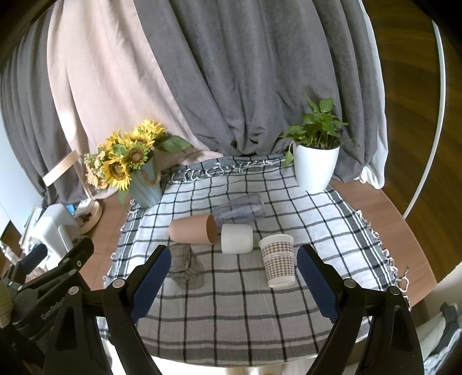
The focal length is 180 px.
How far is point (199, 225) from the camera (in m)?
0.39
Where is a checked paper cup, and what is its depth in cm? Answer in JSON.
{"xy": [276, 247], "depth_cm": 32.0}
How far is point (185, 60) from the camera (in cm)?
37.8
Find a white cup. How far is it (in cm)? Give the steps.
Position in the image: (236, 236)
Opposite edges: (221, 238), (253, 238)
Size in the image = 253 - 221 = 32 px
Physical size ≈ 6.6 cm
Distance from the camera = focal length * physical size / size in the image = 180 * 6.6 / 32 = 37.1 cm
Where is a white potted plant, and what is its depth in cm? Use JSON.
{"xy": [316, 142], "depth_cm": 45.6}
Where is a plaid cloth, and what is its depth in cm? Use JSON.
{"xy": [233, 320], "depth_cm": 27.6}
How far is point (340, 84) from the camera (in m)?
0.37
